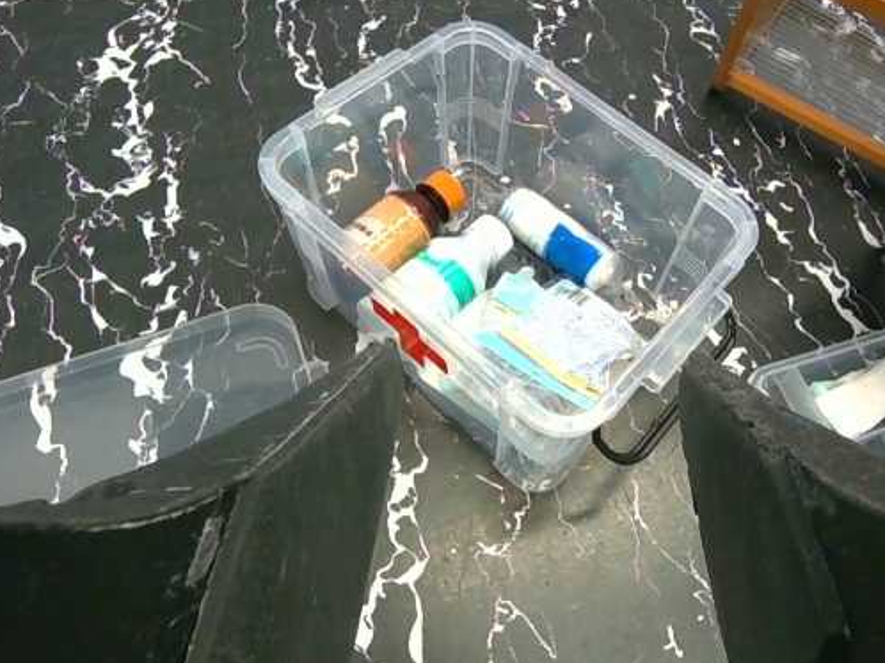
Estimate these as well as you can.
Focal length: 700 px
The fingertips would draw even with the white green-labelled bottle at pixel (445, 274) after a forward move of 182 millimetres.
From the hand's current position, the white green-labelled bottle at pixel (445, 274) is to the left.
